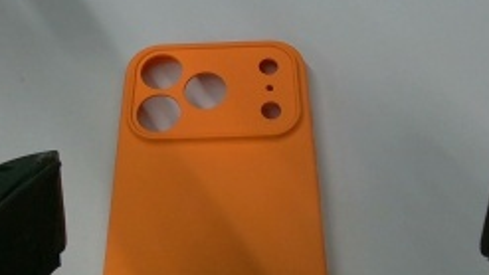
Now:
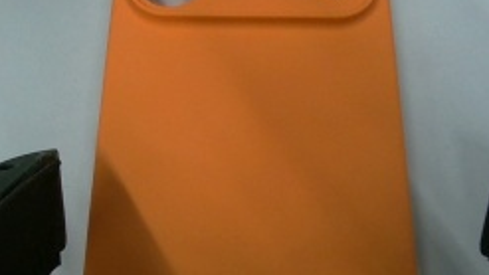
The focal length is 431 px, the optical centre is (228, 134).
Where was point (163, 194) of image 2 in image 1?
[154, 265]
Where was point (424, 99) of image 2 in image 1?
[343, 187]
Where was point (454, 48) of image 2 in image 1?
[364, 148]
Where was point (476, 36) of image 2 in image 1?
[380, 139]
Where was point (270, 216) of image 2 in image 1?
out of view
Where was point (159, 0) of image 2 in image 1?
[151, 127]
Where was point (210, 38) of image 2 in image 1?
[186, 153]
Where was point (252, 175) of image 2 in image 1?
[216, 249]
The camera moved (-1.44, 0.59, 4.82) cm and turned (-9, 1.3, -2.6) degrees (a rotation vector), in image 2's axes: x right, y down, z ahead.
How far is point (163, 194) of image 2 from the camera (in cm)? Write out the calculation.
In image 1: (154, 265)
Lens distortion: small
With the camera's turn undone = (154, 265) rotated by (9, -1.3, 2.6) degrees = (142, 191)
Disparity in x = 142 − 163 = -21 px
Pixels from centre = 142 − 228 = -86 px
Depth = (focal length × move right − pixels from centre × move ahead) / disparity = (431 × (-1.44) − (-86) × 4.82) / (-21) = (-620.64 − (-414.52)) / (-21) = -206.12 / (-21) = 9.8 cm
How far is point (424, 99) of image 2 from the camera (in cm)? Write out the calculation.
In image 1: (343, 187)
Lens distortion: small
With the camera's turn undone = (343, 187) rotated by (9, -1.3, 2.6) degrees = (331, 124)
Disparity in x = 331 − 424 = -93 px
Pixels from centre = 331 − 228 = 103 px
Depth = (focal length × move right − pixels from centre × move ahead) / disparity = (431 × (-1.44) − 103 × 4.82) / (-93) = (-620.64 − 496.46) / (-93) = -1117.1 / (-93) = 12.0 cm
